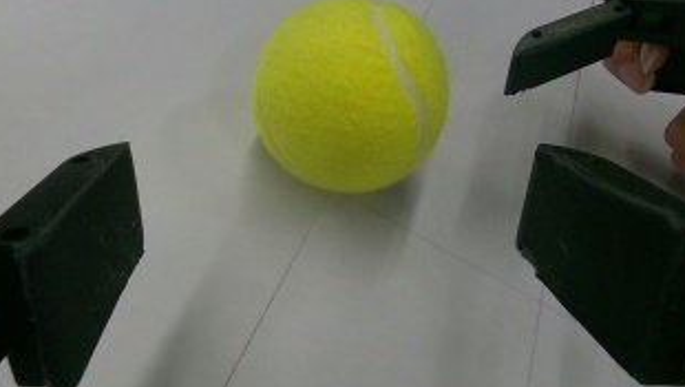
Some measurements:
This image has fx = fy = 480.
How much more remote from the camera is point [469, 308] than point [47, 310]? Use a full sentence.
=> Along the viewing axis, point [469, 308] lies beyond point [47, 310] by 113 mm.
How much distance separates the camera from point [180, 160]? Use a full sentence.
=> From the viewpoint of this photo, point [180, 160] is 175 mm away.
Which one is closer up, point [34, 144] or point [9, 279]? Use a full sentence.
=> Measured from the camera, the closer of point [34, 144] and point [9, 279] is point [9, 279].
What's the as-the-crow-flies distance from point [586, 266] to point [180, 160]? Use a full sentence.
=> The actual distance between point [586, 266] and point [180, 160] is close to 140 mm.
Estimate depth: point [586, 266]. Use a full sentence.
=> The distance between the lens and point [586, 266] is 79 mm.
